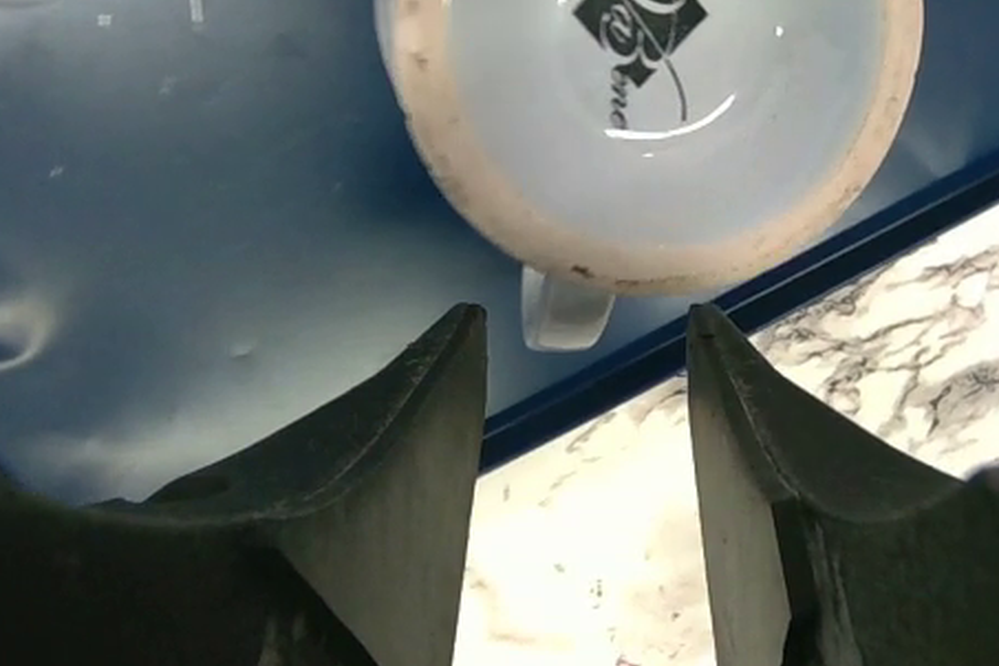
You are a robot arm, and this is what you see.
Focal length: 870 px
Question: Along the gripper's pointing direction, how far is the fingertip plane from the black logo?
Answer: 15 millimetres.

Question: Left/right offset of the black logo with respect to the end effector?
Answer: 9 millimetres to the right.

